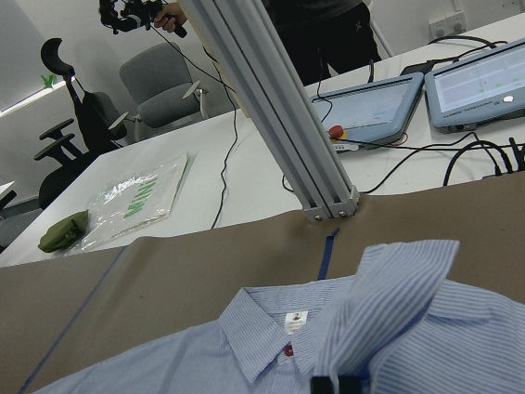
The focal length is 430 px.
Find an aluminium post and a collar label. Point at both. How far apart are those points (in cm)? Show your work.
Aluminium post: pixel (260, 88), depth ≈ 43.7 cm
Collar label: pixel (294, 321), depth ≈ 43.6 cm
Offset across the image ≈ 23.9 cm
Depth offset = 43.7 − 43.6 = 0.1 cm
Total distance = √(offset across the image² + depth offset²) = √(23.9² + 0.1²) = 23.9 cm
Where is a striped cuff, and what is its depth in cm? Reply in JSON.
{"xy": [390, 311], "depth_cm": 18.5}
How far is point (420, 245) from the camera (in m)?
0.217
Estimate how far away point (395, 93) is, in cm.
89.7
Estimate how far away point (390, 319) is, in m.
0.184
